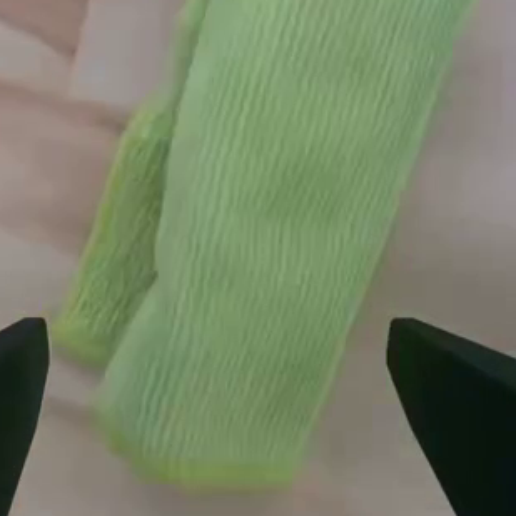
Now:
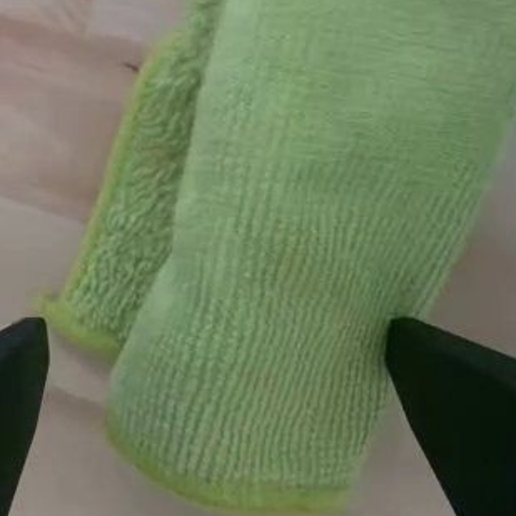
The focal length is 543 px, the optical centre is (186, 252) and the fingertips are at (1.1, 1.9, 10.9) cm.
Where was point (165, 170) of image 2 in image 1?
[145, 210]
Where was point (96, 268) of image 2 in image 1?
[90, 289]
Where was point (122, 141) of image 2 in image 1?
[111, 187]
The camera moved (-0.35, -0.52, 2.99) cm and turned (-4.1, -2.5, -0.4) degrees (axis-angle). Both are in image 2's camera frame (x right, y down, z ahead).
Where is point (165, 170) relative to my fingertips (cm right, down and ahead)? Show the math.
Same point in image 1: (145, 210)
Lens distortion: small
With the camera's turn undone = (145, 210) rotated by (4.1, 2.5, 0.4) degrees = (169, 171)
Disparity in x = 169 − 165 = 4 px, too small to triangulate
Estimated depth ≈ 12.6 cm
Right of the camera = (x − centre x) × depth ÷ focal length = (165 − 186) × 12.6 ÷ 543 = -0.5 cm
Down from the camera = (y − centre y) × depth ÷ focal length = (170 − 252) × 12.6 ÷ 543 = -1.9 cm
Offset = (right, down, depth) − fingertips = (-0.5, -1.9, 12.6) − (1.1, 1.9, 10.9) = (-1.6, -3.8, 1.7) cm
If I closed now, would that point be between the fingertips? no
